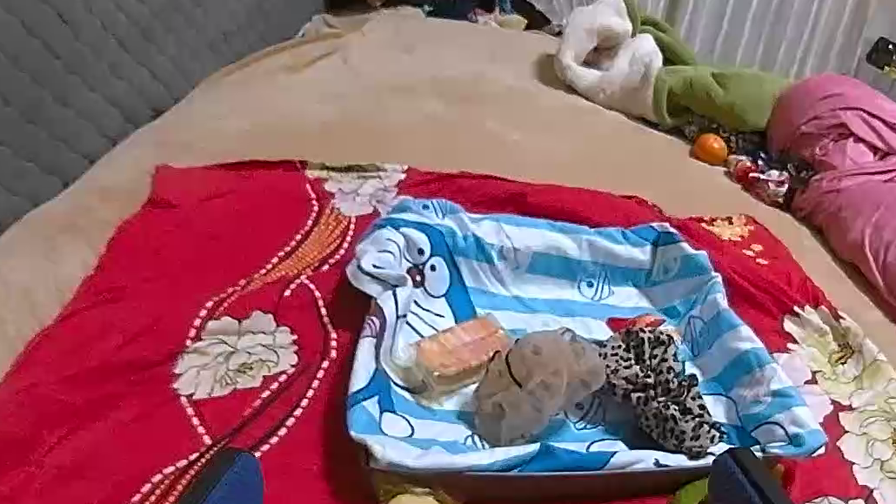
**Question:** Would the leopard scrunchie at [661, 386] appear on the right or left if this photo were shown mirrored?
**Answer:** left

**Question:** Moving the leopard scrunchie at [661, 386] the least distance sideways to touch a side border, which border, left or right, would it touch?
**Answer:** right

